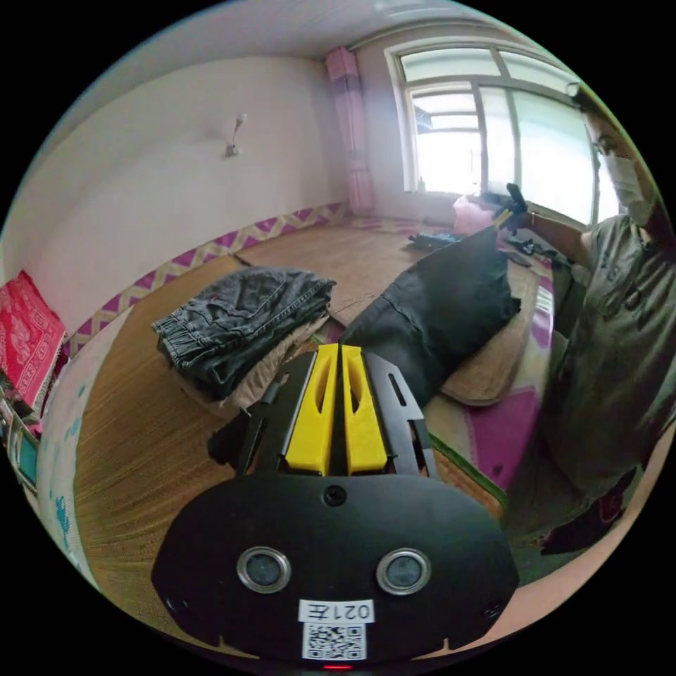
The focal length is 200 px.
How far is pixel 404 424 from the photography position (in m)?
0.07

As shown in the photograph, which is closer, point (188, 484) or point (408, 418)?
point (408, 418)

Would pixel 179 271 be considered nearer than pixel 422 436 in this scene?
No

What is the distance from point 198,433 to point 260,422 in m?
0.35

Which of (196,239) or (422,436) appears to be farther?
(196,239)

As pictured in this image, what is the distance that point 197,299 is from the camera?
1.392 ft

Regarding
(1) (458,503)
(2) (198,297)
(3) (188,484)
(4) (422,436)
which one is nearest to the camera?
(1) (458,503)

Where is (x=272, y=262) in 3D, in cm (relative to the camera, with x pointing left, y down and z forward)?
(37.9, -44.9, 100.7)

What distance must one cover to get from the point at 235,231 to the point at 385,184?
1465mm

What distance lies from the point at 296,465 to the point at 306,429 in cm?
1.5

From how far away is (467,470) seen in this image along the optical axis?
213 millimetres

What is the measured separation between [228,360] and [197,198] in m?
1.72

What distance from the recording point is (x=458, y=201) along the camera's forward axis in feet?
3.17

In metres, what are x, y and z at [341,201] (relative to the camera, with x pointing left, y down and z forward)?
(0.001, -1.566, 1.877)

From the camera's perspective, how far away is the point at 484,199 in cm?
103.0

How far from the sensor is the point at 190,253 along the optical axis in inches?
50.19

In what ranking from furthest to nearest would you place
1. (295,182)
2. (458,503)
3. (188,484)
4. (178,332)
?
(295,182)
(178,332)
(188,484)
(458,503)

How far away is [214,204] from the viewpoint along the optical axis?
3.944ft

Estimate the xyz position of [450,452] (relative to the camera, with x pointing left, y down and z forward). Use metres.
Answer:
(-0.158, 0.156, 0.241)

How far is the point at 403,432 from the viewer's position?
0.07 metres

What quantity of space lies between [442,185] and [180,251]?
228.9 centimetres

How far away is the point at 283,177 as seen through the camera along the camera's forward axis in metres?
1.43

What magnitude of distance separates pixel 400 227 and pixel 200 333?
1543 millimetres
